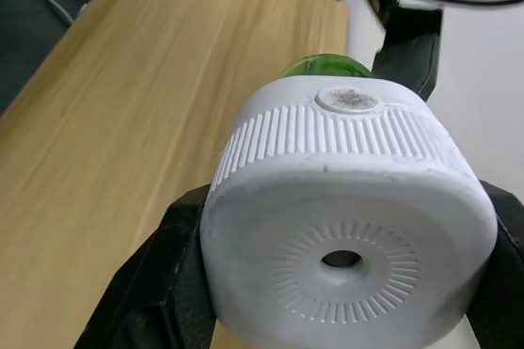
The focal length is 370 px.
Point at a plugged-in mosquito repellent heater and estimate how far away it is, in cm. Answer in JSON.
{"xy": [348, 226], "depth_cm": 6.6}
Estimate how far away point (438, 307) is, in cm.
7.7
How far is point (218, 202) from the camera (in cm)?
6.3
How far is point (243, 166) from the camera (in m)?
0.062
